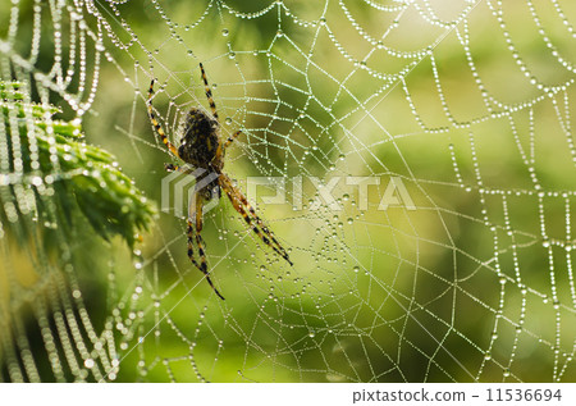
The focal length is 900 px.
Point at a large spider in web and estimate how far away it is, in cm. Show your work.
Pixel: (213, 164)
Opposite edges: (154, 80), (223, 297)
Apparent size = √((223 − 154)² + (297 − 80)²) = 228 px
Physical size ≈ 3.5 cm
Depth = focal length × physical size / apparent size = 900 × 3.5 / 228 = 13.8 cm
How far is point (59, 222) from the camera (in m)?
0.08
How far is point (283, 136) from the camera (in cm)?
15.1
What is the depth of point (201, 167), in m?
0.14
